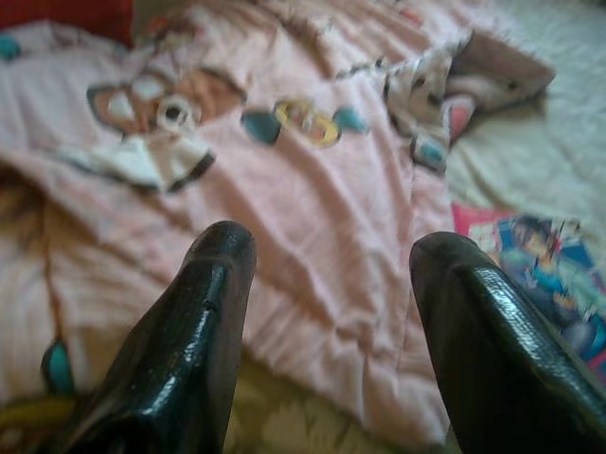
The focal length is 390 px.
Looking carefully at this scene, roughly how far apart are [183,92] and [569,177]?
0.514 m

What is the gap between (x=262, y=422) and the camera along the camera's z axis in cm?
28.8

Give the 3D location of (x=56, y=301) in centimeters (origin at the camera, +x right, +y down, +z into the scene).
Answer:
(-15.5, 4.6, 24.2)

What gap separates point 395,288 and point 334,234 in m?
0.069

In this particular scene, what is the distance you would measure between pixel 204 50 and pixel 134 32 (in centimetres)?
26.2

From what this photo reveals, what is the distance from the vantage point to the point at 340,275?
321 millimetres

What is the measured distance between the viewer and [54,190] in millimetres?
255

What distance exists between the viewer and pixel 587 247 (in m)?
0.409

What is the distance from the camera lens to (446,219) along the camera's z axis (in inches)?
15.31

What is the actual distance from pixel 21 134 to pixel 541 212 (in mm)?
525

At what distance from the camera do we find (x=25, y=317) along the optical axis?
232mm

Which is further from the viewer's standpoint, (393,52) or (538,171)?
(393,52)

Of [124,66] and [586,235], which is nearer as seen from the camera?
[586,235]

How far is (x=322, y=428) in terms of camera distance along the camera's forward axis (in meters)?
0.288

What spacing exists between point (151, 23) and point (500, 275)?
34.63 inches

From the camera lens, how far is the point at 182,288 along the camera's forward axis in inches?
2.74

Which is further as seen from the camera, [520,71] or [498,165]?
[520,71]

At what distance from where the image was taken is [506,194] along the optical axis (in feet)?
1.519

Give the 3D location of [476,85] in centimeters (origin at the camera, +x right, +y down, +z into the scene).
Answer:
(25.0, -20.6, 55.6)

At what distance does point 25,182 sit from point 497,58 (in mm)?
612

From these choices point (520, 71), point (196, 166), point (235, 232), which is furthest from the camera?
point (520, 71)

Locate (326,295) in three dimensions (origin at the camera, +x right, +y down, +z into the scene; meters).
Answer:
(0.017, 0.054, 0.309)

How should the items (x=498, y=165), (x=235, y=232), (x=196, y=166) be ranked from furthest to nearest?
(x=498, y=165)
(x=196, y=166)
(x=235, y=232)
